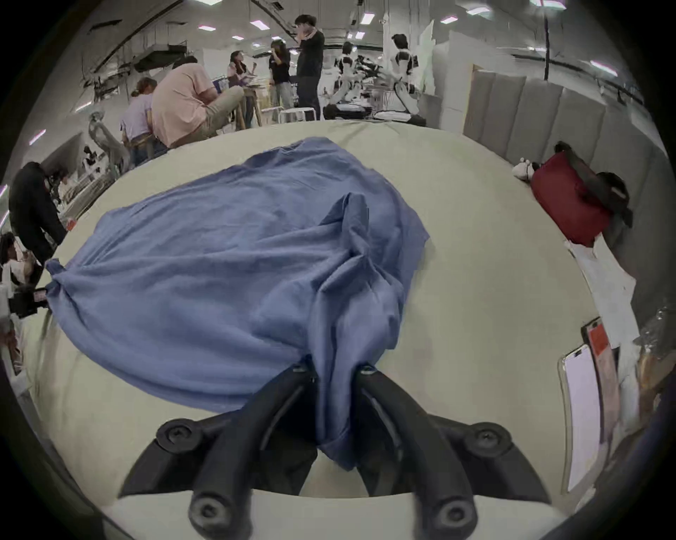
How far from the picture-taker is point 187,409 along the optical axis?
85 mm

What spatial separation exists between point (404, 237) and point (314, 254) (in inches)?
3.13

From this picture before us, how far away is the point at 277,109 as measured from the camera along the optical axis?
79.57 inches

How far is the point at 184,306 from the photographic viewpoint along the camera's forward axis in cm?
11.6

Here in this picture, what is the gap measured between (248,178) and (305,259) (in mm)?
210

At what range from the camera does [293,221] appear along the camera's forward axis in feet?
0.597

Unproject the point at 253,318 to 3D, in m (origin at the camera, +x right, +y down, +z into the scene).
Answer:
(-0.052, 0.030, 0.115)

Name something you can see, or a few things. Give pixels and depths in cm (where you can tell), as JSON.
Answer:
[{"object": "shirt", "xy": [238, 263], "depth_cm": 13.7}, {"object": "dark red bag", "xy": [570, 200]}]

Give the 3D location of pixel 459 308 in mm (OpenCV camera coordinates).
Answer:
(93, 29, 133)

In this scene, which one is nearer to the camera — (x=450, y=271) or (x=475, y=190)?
(x=450, y=271)

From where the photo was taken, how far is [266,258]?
0.140m

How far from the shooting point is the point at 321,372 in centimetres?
8.9

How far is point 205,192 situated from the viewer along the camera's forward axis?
0.833 feet

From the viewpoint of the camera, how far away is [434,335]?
0.120 metres

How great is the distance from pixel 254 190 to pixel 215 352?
0.691ft

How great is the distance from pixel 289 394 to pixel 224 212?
218 mm

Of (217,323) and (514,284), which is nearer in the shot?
(217,323)

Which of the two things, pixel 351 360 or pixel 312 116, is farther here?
pixel 312 116
